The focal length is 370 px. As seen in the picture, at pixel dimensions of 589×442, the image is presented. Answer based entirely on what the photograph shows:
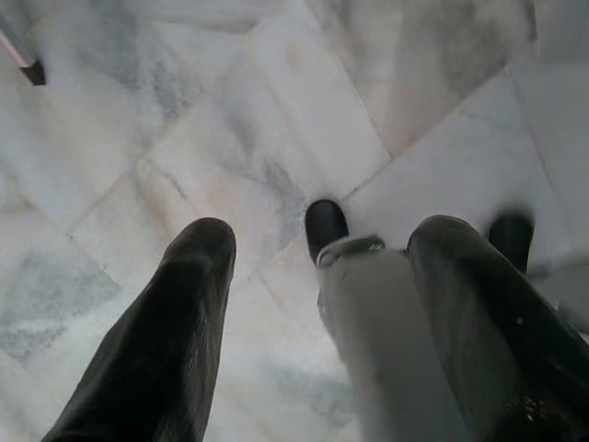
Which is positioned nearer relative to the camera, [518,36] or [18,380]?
[518,36]

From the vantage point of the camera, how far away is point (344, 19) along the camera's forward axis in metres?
0.563

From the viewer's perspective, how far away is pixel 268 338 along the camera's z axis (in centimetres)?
63.0

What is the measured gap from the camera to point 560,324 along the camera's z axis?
6.4 cm

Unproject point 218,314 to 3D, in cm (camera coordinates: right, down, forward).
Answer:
(-1.7, 2.0, 8.3)

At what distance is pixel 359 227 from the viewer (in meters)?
0.601

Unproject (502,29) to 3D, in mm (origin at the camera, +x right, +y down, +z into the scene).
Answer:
(318, -300, 555)

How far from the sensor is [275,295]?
2.033 ft

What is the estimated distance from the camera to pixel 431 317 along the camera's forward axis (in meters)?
0.086

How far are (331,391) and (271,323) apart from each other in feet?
0.527

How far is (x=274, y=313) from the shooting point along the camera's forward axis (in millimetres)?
624

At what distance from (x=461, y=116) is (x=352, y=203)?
8.60 inches

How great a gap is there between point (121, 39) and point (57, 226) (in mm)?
328

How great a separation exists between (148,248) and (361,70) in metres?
0.453

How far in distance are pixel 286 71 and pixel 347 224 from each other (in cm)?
26.2

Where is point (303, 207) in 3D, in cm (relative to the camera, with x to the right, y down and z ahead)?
(1.4, -2.9, 60.1)

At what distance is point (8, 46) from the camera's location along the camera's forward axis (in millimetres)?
533

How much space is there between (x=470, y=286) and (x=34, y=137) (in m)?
0.723

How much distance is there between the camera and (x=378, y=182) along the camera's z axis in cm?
59.1
